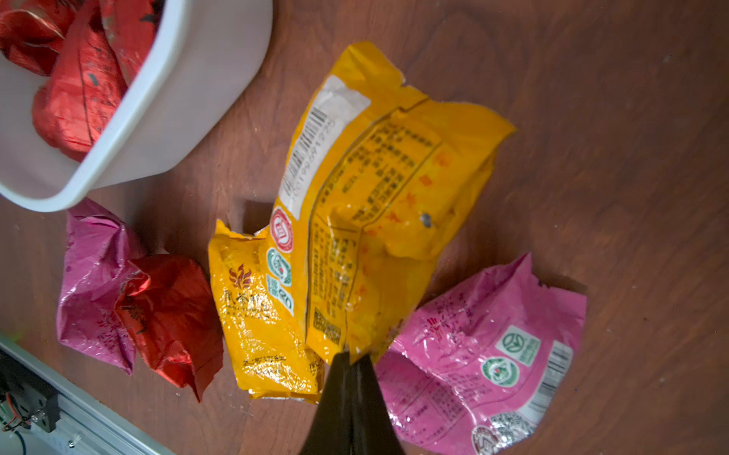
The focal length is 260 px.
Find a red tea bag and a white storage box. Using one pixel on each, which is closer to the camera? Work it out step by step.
Red tea bag: at (165, 305), depth ≈ 15.6 cm
White storage box: at (201, 67), depth ≈ 10.2 cm
Compare the depths: 10.2 < 15.6
Closer to the camera: white storage box
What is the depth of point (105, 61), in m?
0.114
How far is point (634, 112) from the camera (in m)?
0.099
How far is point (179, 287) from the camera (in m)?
0.167
